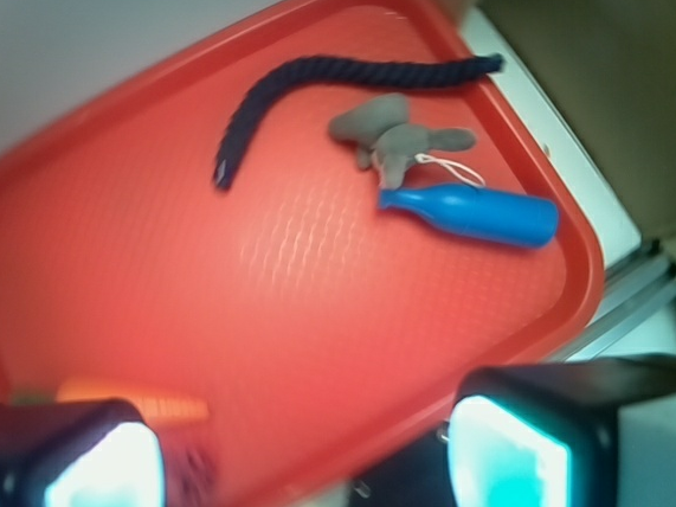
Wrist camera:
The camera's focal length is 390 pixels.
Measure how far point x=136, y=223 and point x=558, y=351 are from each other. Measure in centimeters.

30.0 cm.

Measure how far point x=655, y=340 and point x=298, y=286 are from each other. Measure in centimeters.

25.9 cm.

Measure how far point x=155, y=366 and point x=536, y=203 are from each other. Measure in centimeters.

26.9 cm.

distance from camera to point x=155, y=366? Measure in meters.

0.249 m.

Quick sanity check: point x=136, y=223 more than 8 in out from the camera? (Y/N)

Y.

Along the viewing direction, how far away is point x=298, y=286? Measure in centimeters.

26.3 cm.

